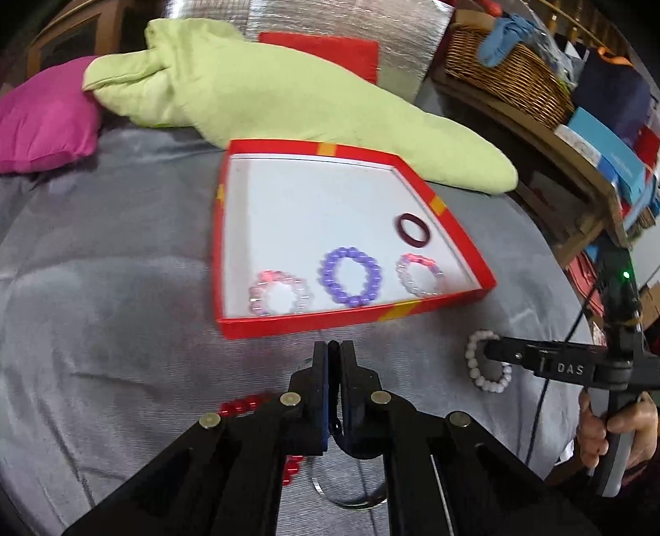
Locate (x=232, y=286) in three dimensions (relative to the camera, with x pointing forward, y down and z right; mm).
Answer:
(193, 14, -78)

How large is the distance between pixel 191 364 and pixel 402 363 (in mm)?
156

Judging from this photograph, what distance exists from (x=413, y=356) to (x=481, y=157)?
1.486 ft

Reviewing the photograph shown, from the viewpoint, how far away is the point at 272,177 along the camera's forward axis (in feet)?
0.986

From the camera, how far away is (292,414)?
2.84 inches

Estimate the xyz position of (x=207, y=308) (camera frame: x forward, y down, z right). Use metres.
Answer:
(0.178, 0.030, -0.094)

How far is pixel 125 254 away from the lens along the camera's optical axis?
181 mm

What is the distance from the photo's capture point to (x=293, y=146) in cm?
33.2

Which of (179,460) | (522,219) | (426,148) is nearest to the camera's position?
(179,460)

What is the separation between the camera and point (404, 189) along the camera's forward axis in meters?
0.363

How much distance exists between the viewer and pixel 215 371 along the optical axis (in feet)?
0.487

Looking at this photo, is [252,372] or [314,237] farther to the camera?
[314,237]

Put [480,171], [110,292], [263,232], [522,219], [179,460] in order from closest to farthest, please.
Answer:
[179,460] → [110,292] → [263,232] → [480,171] → [522,219]

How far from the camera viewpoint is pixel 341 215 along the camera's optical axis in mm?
278

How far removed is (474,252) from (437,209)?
0.276 ft

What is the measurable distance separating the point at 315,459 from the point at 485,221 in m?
0.447

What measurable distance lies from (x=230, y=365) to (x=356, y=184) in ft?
0.889

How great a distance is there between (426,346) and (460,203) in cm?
32.0

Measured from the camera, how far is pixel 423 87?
83.7 cm

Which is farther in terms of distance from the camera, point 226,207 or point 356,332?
point 226,207

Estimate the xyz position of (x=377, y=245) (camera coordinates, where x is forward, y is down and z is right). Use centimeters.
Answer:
(25.9, -2.3, 4.8)

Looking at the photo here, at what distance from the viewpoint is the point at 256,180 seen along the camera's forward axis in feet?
0.957
